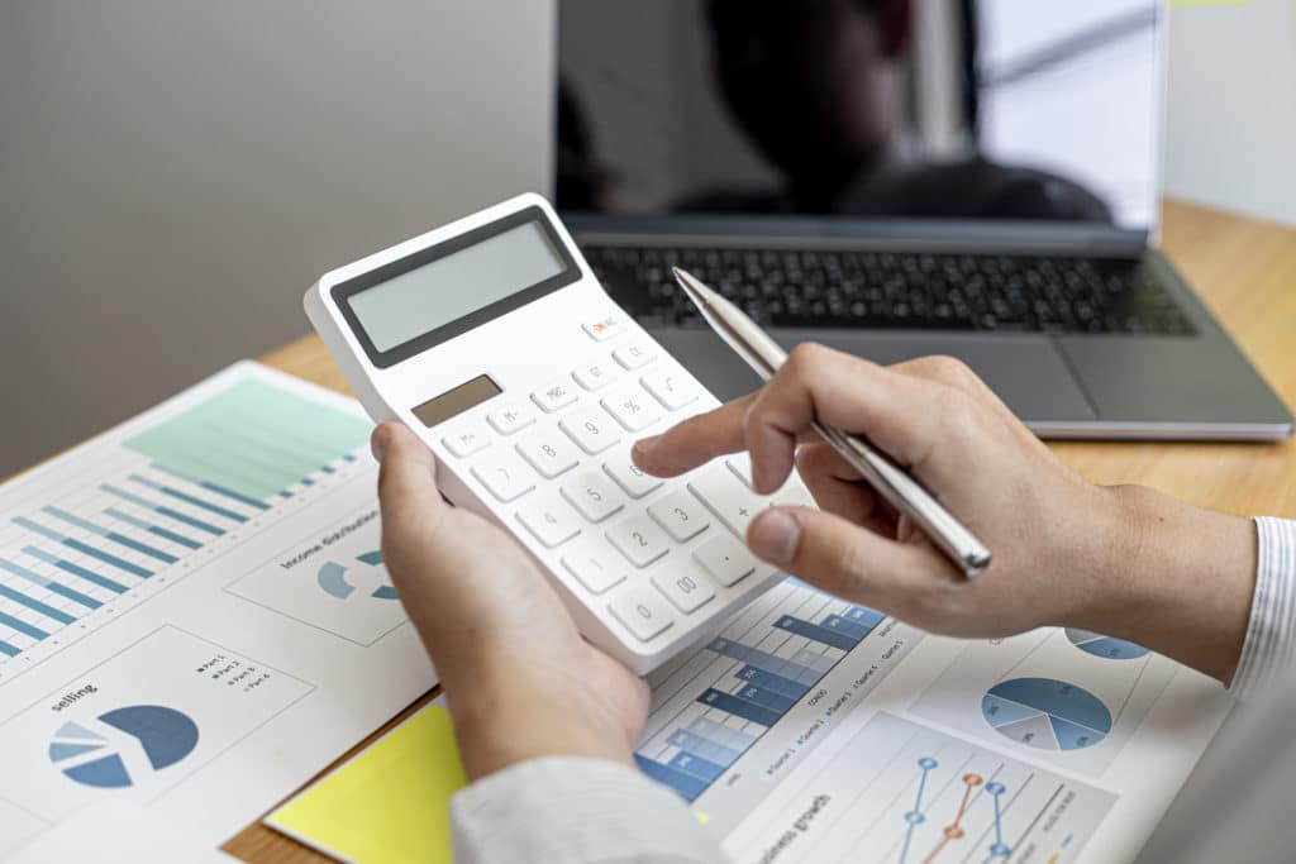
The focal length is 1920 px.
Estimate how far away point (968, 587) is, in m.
0.545
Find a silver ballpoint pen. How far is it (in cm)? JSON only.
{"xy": [843, 440], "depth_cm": 55.4}
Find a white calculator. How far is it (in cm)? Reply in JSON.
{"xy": [551, 420], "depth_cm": 60.2}
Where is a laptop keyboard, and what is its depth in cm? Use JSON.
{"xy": [894, 291], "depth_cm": 81.9}
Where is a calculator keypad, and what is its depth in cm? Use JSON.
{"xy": [611, 493], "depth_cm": 58.9}
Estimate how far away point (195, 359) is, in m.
1.012
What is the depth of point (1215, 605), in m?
0.576
